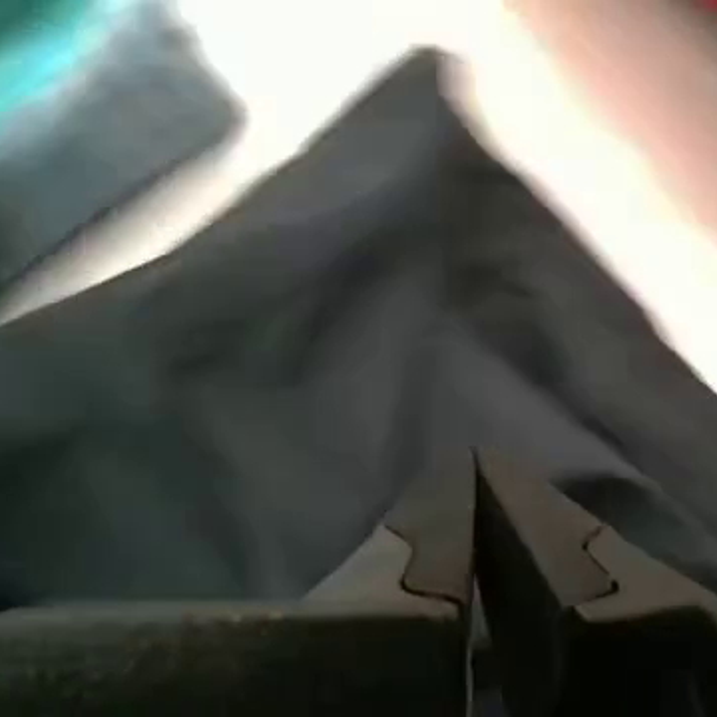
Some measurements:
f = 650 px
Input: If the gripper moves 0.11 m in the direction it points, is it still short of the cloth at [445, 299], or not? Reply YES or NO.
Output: YES
